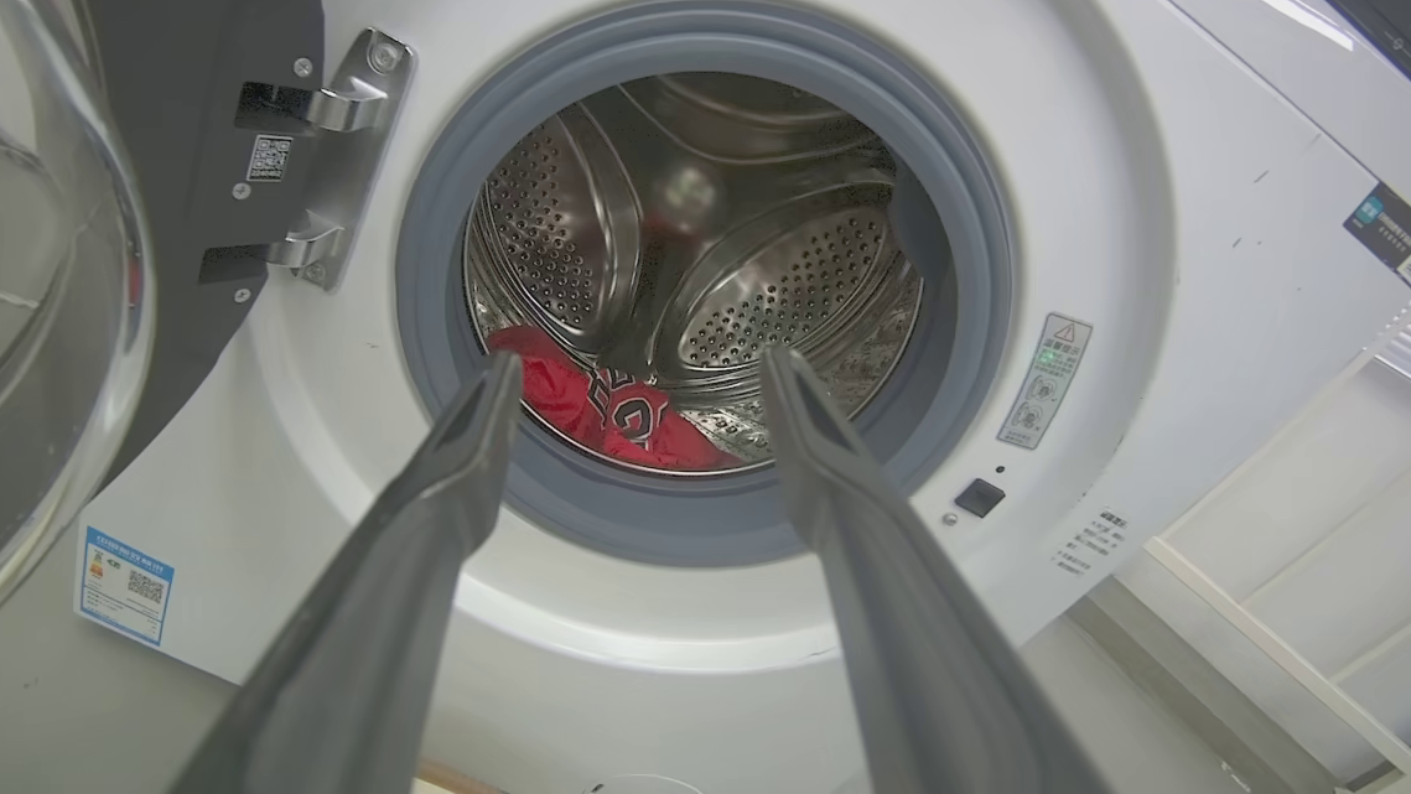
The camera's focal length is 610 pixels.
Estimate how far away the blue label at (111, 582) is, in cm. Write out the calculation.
Real size ~ 7.1 cm
Edge pixels: (80, 568), (167, 608)
Size in the image = sqrt((167 - 80)**2 + (608 - 568)**2) = 96 px
Depth = focal length * real size / size in the image = 610 * 7.1 / 96 = 45.1 cm
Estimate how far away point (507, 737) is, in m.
0.487
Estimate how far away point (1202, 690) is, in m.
1.344
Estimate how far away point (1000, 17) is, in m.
0.267
